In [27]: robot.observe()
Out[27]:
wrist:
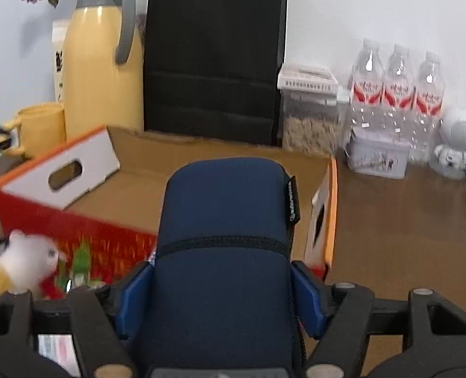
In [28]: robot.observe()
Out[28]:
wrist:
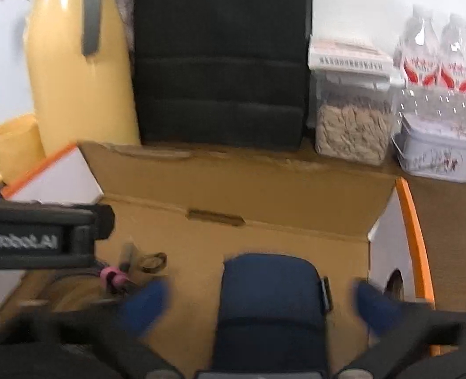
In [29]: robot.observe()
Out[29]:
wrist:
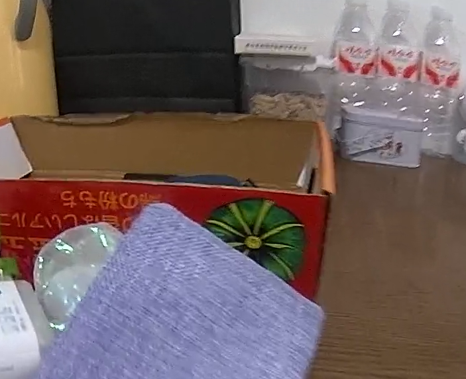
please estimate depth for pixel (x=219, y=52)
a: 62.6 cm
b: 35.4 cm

a: 62.6 cm

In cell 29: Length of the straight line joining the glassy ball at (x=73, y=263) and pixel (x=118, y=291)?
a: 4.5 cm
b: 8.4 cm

a: 4.5 cm

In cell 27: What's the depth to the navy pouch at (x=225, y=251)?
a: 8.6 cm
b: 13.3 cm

b: 13.3 cm

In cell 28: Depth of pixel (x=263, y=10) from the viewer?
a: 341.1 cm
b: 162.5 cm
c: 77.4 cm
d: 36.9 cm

d: 36.9 cm

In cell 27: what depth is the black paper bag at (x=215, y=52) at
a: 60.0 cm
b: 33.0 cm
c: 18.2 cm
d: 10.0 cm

a: 60.0 cm

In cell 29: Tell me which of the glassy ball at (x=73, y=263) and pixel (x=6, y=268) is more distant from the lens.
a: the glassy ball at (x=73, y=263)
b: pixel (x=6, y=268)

b: pixel (x=6, y=268)

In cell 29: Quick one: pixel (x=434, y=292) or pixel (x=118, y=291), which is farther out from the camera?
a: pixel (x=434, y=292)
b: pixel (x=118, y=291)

a: pixel (x=434, y=292)

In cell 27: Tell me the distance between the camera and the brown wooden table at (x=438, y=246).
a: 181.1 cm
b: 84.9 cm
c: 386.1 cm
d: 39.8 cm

d: 39.8 cm

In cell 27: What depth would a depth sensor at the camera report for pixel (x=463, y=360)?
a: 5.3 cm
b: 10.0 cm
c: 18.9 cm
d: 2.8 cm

a: 5.3 cm

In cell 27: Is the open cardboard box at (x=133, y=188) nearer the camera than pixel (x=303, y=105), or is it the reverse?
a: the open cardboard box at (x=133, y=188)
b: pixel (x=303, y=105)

a: the open cardboard box at (x=133, y=188)

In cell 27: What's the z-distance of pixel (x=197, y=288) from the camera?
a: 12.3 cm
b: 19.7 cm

a: 12.3 cm

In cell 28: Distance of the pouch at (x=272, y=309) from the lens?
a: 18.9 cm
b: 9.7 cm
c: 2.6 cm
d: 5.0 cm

a: 18.9 cm

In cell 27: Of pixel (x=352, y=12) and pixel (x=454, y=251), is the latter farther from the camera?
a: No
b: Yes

a: No

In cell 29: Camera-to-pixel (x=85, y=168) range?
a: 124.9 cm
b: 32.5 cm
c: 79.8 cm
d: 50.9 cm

d: 50.9 cm

